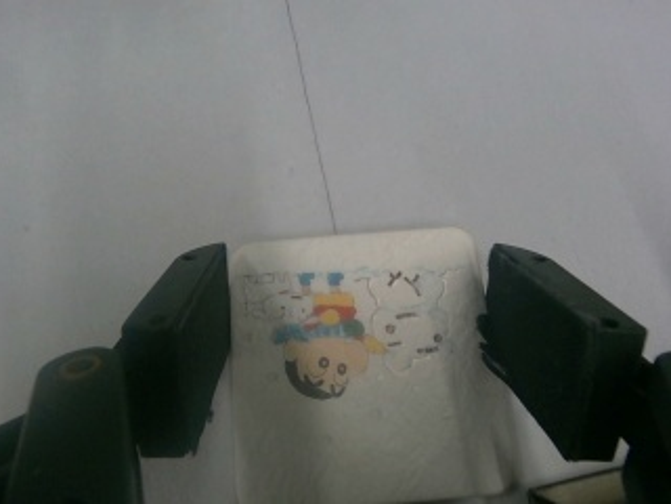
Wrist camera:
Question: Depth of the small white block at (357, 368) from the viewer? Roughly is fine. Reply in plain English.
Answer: 0.09 m, roughly.

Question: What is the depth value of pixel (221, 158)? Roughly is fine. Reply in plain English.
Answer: Pixel (221, 158) sits about 0.12 m away.

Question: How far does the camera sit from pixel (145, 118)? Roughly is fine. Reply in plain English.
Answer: I'd say 0.12 m.

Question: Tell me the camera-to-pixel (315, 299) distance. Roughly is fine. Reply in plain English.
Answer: Depth: 0.09 m.

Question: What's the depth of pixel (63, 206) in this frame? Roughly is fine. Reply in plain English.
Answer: I'd estimate 0.11 m.

